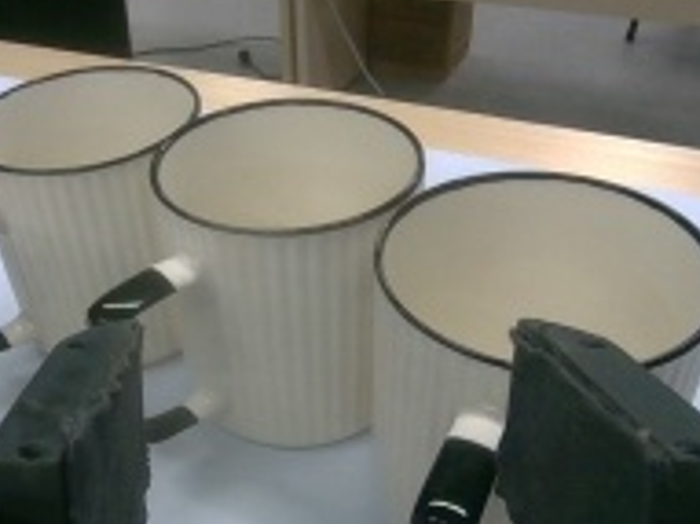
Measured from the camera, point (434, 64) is 2.2 metres away.
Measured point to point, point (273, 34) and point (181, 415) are 2.4 metres apart.
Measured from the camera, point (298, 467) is 0.3 metres away.
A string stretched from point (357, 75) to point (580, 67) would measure 0.6 metres.
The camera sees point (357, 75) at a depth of 2.2 metres.
